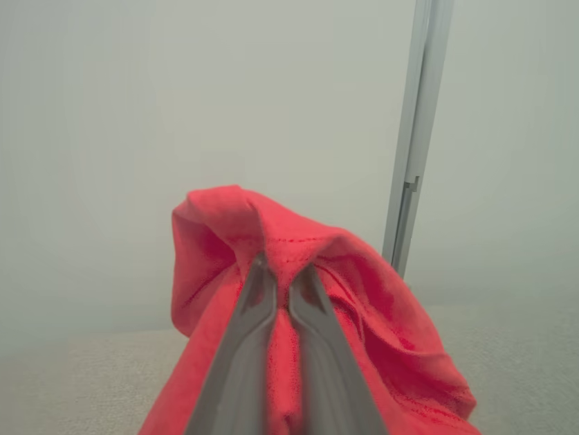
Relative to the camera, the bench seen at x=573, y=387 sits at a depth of 34.7 cm.
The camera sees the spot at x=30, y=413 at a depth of 32.0 cm.
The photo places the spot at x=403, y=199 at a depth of 75.2 cm.
